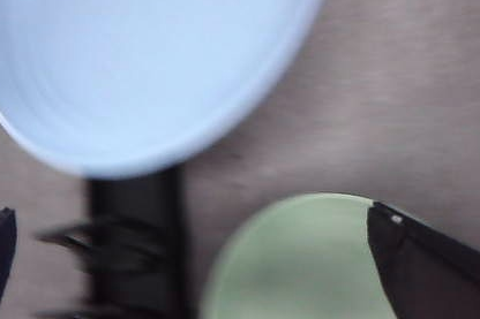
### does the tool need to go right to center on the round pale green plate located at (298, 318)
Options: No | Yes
Yes

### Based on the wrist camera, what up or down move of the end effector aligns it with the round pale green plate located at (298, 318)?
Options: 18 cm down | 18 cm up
18 cm down

